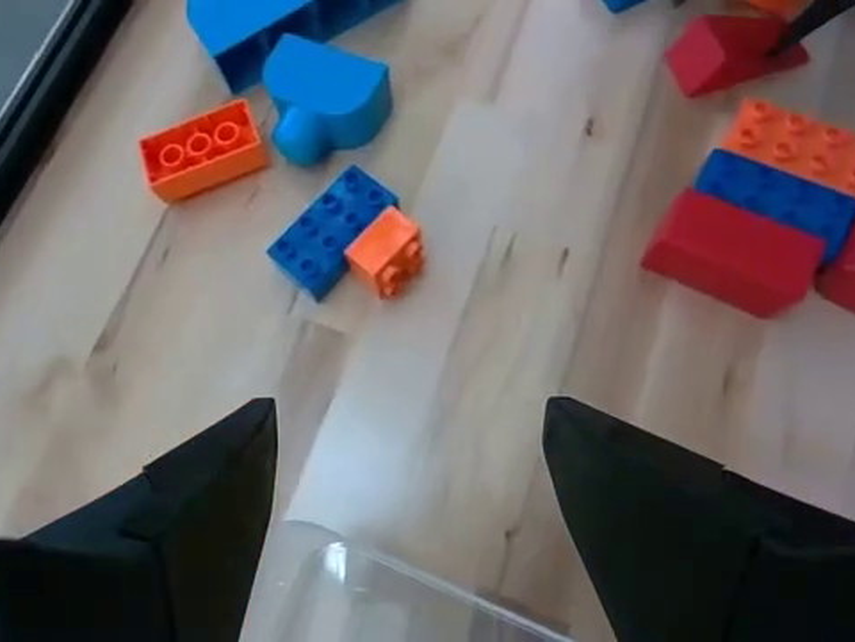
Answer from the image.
Input: Turning the picture 90 degrees anticlockwise into portrait, which half would hold the red block seen at (740,257), the bottom or top?
Output: top
Input: If this photo were flipped vertically, which side of the red block seen at (740,257) would the blue block seen at (348,205) appear on, left or right?
Output: left
Input: Answer true or false: the blue block seen at (348,205) is to the right of the smooth-faced orange block seen at (211,150).
Output: true
